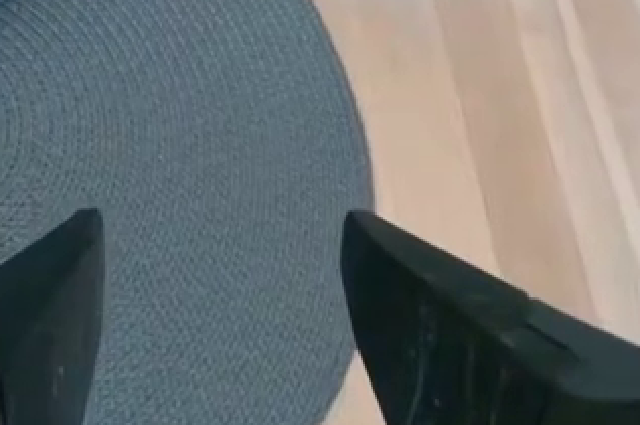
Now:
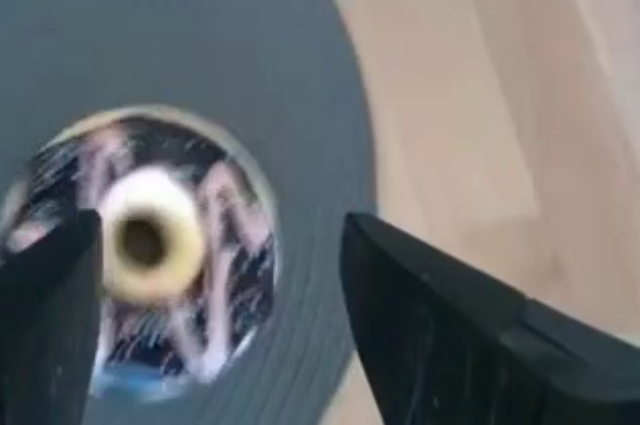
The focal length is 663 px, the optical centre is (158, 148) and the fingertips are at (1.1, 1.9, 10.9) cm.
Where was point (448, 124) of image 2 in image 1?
[433, 203]
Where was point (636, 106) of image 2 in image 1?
[583, 209]
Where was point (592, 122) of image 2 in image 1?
[547, 218]
